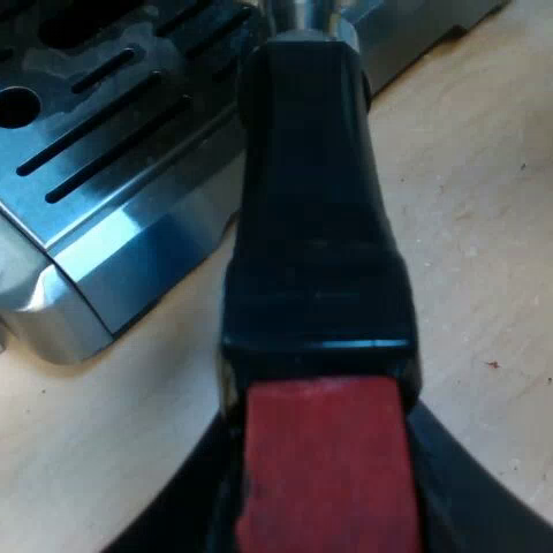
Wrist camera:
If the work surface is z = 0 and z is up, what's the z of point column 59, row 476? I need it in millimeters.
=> 0
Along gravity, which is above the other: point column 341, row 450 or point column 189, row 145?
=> point column 341, row 450
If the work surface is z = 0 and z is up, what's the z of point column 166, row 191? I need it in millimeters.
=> 52
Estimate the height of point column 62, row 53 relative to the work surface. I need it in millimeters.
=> 56
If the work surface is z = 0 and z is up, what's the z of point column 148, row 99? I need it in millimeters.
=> 56
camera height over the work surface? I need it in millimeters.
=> 269
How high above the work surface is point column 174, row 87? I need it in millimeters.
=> 56
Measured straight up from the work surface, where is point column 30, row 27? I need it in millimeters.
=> 56
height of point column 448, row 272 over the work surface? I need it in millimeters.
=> 0
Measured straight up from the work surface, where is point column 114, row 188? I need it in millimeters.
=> 56
